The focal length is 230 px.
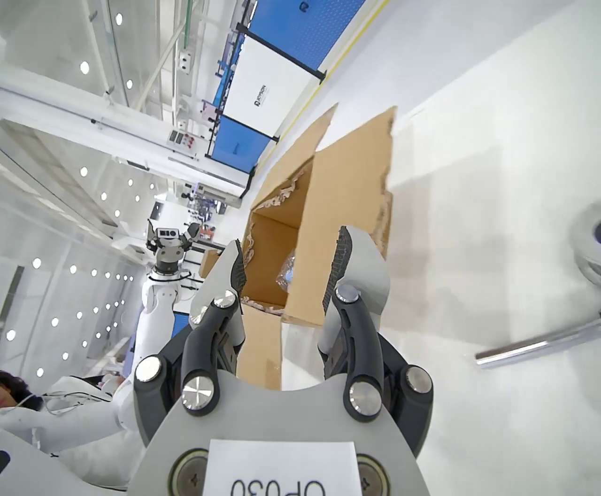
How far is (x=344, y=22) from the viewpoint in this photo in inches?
86.85

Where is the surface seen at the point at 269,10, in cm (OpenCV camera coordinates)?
(-14.1, -250.3, 222.0)

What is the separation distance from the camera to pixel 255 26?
2.40 meters

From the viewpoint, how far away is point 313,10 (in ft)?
7.06

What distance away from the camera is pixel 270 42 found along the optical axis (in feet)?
8.35

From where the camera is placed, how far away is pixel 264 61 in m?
2.78

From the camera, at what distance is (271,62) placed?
2778 mm

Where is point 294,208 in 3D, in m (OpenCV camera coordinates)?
(0.022, -0.085, 0.545)

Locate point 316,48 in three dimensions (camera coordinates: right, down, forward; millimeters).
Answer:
(385, -2313, 2515)

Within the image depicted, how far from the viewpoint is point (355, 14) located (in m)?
2.14

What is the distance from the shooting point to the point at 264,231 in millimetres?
593

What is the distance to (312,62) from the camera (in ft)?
8.81
